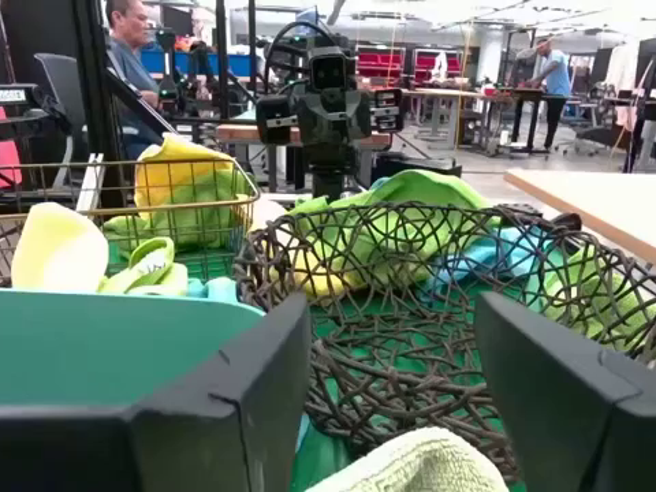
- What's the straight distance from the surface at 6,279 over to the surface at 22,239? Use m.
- approx. 0.203 meters
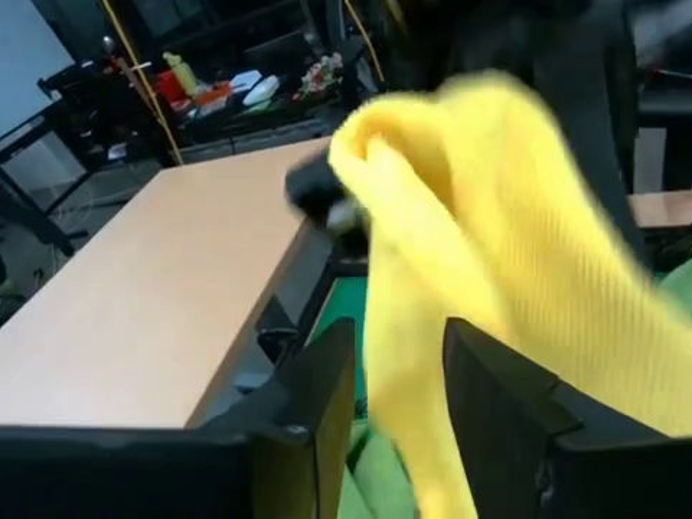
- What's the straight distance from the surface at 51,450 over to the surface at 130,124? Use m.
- approx. 2.666 meters
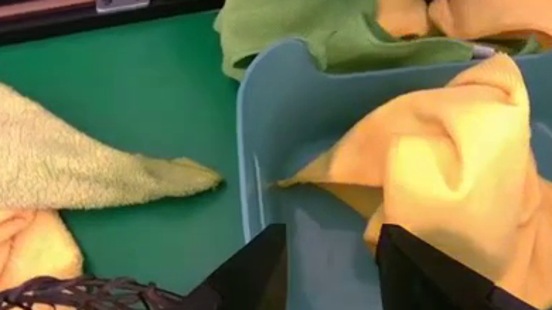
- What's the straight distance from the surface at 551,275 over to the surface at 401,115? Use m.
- approx. 0.149 meters
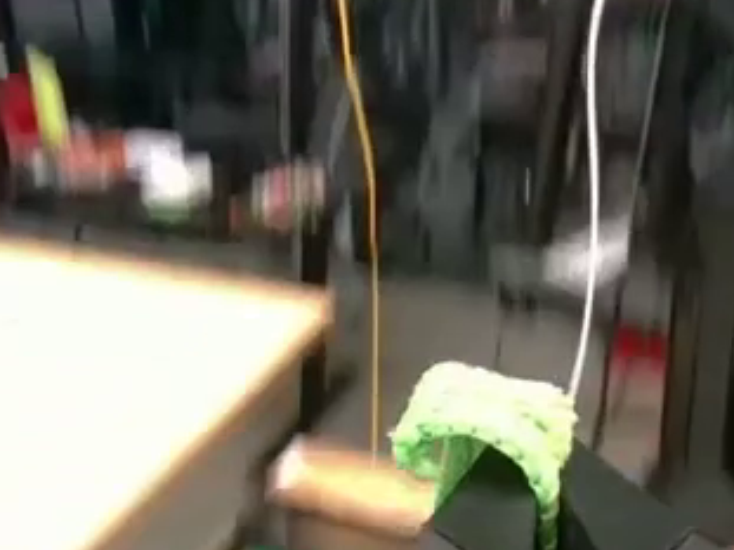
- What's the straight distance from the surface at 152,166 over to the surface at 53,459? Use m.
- approx. 1.665 meters
